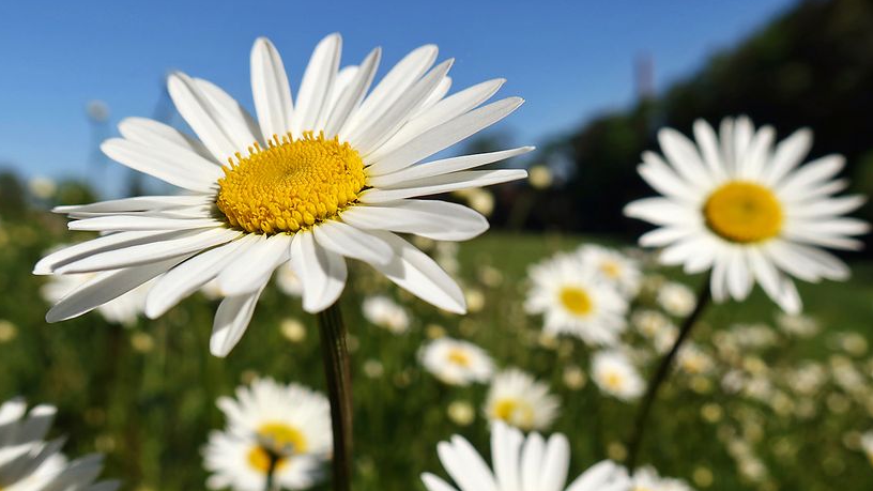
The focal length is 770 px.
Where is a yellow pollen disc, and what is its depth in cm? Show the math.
Location: (290, 184)
Edges: (215, 202), (362, 166)
Size in the image = sqrt((362 - 215)^2 + (202 - 166)^2) = 151 px
True size ≈ 1.6 cm
Distance from the camera = focal length * true size / size in the image = 770 * 1.6 / 151 = 8.2 cm
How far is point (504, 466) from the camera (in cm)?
11.7
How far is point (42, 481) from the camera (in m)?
0.093
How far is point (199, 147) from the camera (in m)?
0.094
